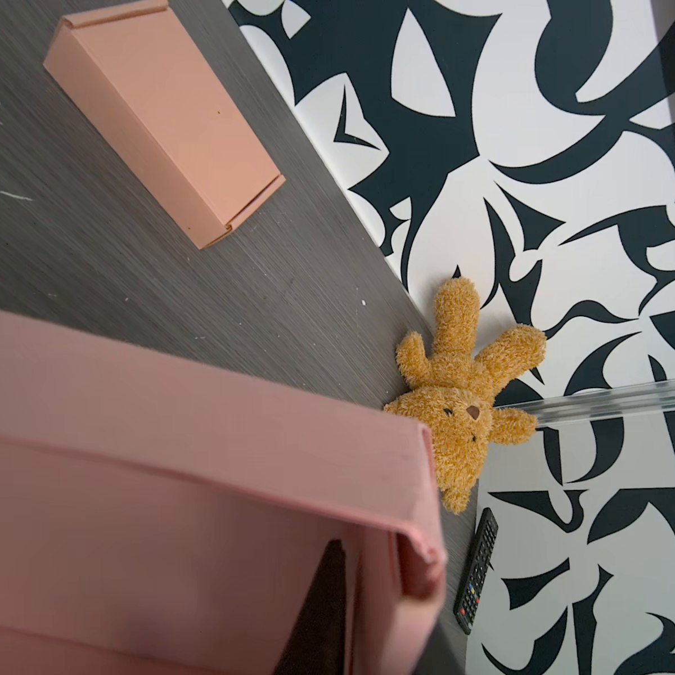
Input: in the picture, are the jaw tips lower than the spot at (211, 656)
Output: no
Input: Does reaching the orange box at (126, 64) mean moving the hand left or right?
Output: left
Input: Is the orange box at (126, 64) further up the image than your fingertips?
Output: yes
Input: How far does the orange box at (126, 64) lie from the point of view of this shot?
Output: 26.7 cm
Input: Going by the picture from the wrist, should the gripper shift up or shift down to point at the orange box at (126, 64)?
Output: up
